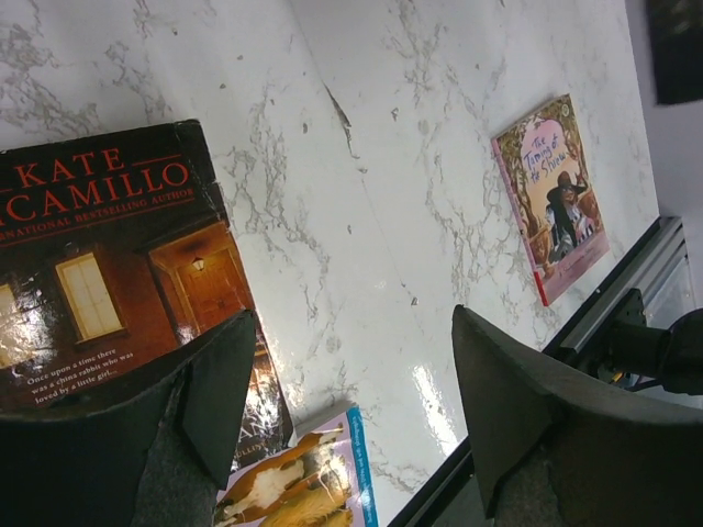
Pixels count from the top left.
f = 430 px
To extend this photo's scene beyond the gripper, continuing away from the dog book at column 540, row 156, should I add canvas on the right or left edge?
Left
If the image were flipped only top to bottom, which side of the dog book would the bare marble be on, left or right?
Left
